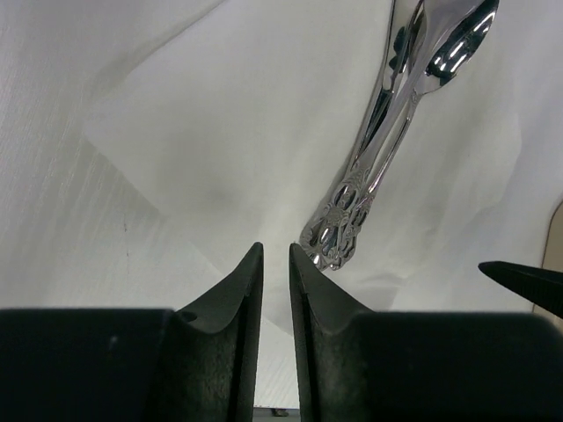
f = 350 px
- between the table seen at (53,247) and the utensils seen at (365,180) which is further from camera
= utensils
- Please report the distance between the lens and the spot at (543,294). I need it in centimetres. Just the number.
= 14.1
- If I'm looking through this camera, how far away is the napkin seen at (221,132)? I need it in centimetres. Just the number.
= 15.6
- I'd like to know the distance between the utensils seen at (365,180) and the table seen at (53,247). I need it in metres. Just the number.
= 0.157
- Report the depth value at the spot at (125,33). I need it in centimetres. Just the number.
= 12.8
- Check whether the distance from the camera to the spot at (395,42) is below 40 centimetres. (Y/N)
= Y
